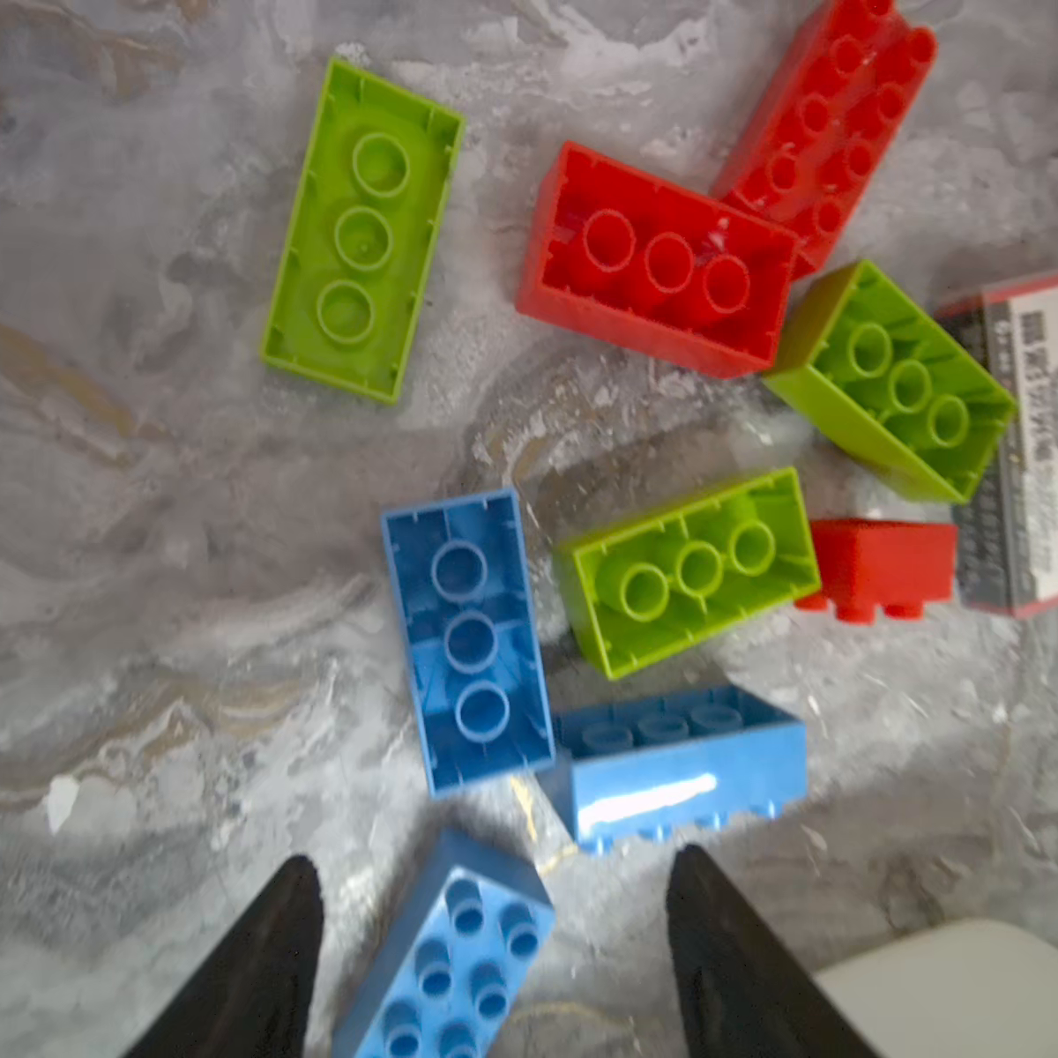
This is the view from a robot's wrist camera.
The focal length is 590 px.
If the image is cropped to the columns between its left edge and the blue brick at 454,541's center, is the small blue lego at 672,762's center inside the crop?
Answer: no
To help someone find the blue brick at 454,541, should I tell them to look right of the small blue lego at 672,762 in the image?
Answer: no
